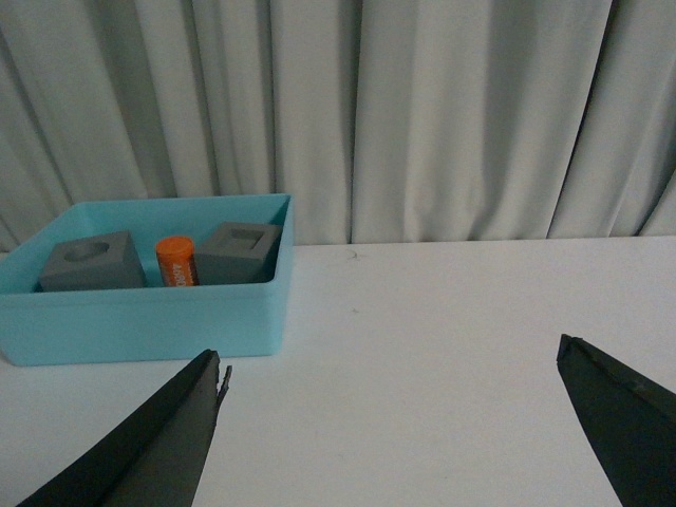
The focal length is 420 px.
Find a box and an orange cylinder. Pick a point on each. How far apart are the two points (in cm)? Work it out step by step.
Box: pixel (76, 337), depth ≈ 44.2 cm
Orange cylinder: pixel (174, 250), depth ≈ 51.2 cm
Offset across the image ≈ 12.2 cm
Depth offset = 51.2 - 44.2 = 7.0 cm
Total distance = √(offset across the image² + depth offset²) = √(12.2² + 7.0²) = 14.1 cm
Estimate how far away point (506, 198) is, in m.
0.66
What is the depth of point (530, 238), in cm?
69.9
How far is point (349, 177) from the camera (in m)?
0.64
